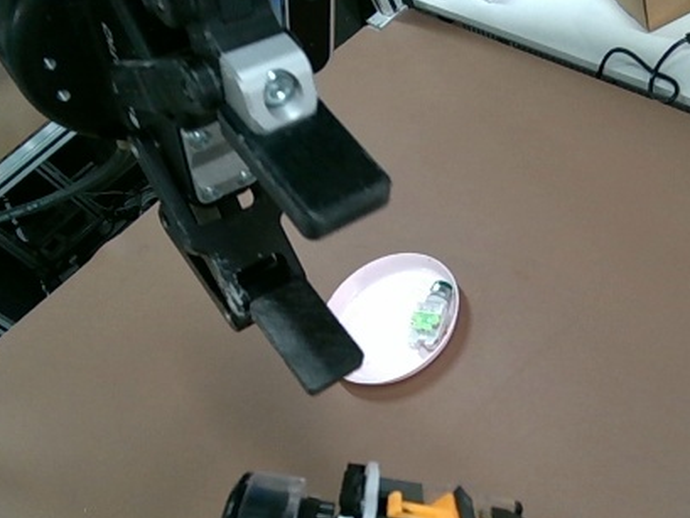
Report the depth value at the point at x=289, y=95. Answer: 19.8cm or so.
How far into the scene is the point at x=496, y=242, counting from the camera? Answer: Roughly 80.0cm from the viewpoint.
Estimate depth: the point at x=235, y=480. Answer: 76.9cm from the camera.
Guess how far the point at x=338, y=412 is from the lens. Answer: About 75.6cm from the camera.
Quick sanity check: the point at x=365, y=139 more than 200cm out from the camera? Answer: No
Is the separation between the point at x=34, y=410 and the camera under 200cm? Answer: Yes
